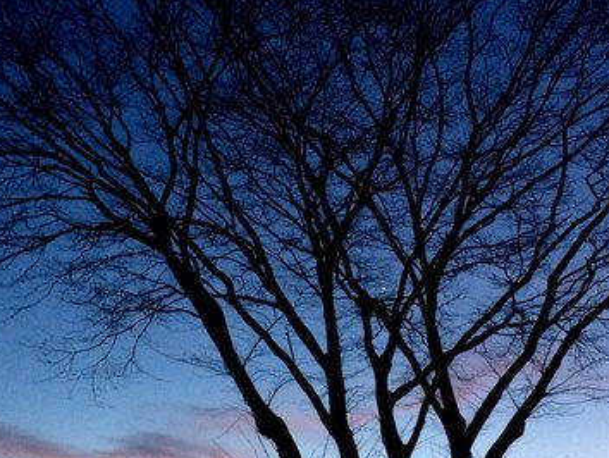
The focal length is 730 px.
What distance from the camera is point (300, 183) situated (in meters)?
7.77

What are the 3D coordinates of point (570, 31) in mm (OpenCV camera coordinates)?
(2691, -1984, 7504)

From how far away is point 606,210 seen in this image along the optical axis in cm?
770

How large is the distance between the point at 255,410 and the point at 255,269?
1606mm

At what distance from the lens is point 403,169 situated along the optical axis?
7.74m

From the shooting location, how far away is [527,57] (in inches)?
301

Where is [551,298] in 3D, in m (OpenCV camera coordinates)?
(2.60, 0.73, 7.57)

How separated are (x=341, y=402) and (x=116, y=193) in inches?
125

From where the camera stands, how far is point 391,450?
7008 millimetres

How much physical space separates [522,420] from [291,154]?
11.6 ft

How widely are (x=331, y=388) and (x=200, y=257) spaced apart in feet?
6.52

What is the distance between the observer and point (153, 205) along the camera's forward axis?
7595mm

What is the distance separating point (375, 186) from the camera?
7.76 metres

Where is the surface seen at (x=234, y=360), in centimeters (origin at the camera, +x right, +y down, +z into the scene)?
(-68, 128, 707)

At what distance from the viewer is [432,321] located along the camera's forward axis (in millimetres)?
7339

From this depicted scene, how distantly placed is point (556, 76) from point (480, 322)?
2.67 meters

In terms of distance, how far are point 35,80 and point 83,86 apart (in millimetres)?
479

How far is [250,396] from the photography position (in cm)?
703
